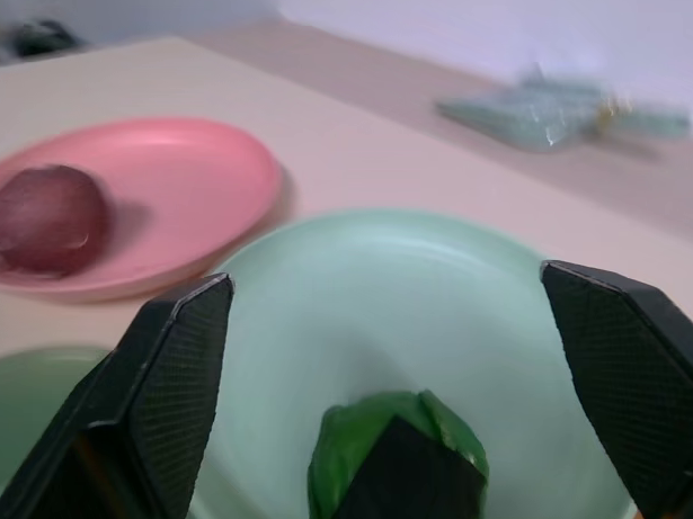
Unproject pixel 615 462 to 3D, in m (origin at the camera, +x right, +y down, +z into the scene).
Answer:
(0.047, 0.035, 0.077)

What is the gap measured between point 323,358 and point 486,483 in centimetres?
8.6

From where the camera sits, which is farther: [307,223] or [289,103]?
[289,103]

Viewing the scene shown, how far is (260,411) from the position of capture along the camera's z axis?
180 millimetres

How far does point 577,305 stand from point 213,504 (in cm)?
13.2

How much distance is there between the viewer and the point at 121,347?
6.5cm

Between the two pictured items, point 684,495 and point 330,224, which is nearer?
point 684,495

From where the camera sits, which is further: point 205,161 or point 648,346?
point 205,161

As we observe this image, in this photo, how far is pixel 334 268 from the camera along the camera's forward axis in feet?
0.815

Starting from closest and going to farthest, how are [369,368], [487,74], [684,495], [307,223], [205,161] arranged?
[684,495], [369,368], [307,223], [205,161], [487,74]

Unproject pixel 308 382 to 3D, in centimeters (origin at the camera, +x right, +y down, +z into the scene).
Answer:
(-1.7, 5.4, 19.4)

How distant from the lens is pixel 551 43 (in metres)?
0.466

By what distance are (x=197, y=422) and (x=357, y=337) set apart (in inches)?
5.59

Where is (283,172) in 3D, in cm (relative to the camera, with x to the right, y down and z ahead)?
(-4.7, -6.4, 33.1)

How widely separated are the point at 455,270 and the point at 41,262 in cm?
22.3

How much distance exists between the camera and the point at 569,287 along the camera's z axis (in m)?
0.090

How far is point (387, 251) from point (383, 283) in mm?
25

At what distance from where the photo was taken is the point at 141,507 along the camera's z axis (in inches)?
2.46

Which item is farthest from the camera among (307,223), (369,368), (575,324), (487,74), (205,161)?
(487,74)

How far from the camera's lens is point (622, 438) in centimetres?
7.4

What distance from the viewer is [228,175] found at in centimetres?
31.8

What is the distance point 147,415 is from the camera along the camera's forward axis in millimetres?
60
